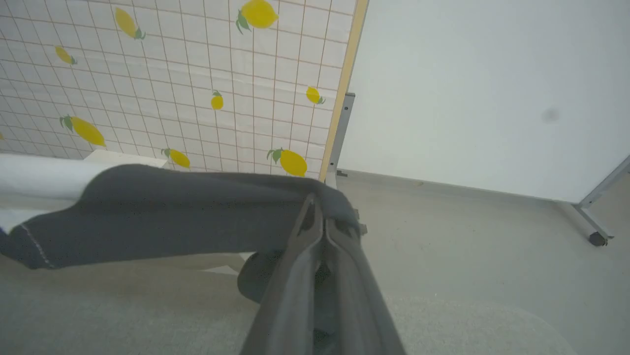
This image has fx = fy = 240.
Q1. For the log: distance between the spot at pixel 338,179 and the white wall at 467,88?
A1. About 536 mm.

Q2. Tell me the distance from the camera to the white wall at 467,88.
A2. The depth is 721 mm.

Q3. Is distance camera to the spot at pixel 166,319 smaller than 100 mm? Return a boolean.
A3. False

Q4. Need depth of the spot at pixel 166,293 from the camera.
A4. Close to 253 mm.

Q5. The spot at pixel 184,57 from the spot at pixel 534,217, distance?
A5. Somewhere around 1382 mm.

